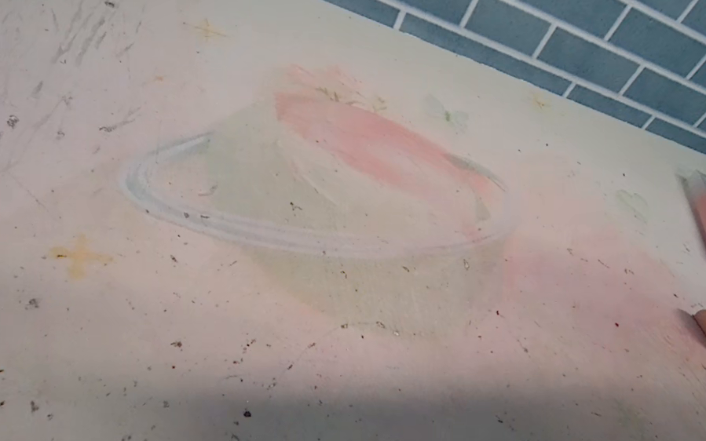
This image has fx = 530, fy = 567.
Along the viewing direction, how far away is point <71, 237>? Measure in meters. Its depth is about 0.241 meters.
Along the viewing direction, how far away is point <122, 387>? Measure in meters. Its depth is about 0.199 meters.
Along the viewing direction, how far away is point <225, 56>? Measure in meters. Its depth is about 0.396 meters.
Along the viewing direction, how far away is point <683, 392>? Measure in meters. Its depth is about 0.333 meters.
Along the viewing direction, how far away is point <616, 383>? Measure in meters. Its depth is about 0.313 meters.
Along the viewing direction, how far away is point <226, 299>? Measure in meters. Its depth is about 0.248 meters.
